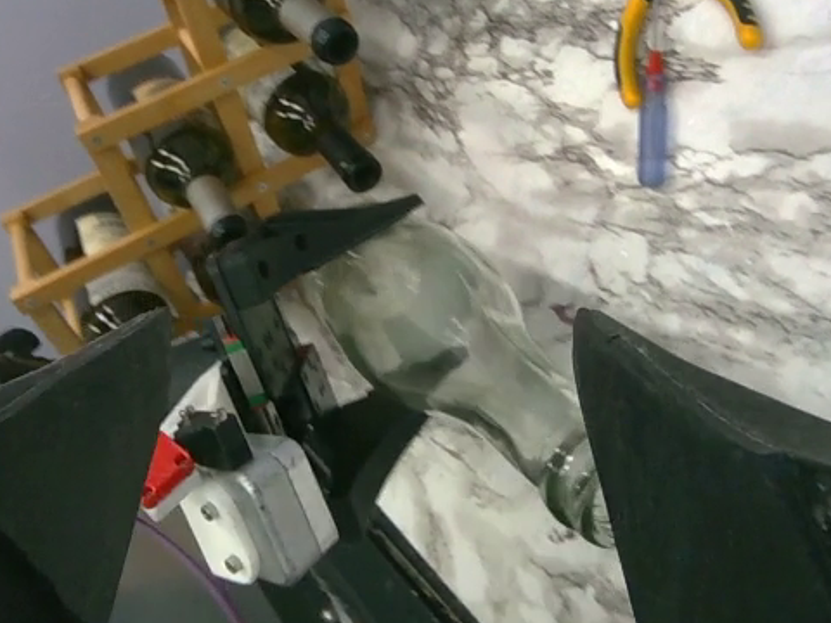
(1) Measure the black cap near (333, 44) to the wine bottle near (307, 118), straight line.
Solution: 5.1 in.
(2) Distance of the black cap near (333, 44) from the lens?
Solution: 16.6 in.
(3) Looking at the picture, what's the actual width of the black cap near (333, 44)?
Solution: 1.1 in.
(4) Give me the range from the camera to the wine bottle near (307, 118).
Solution: 21.4 in.
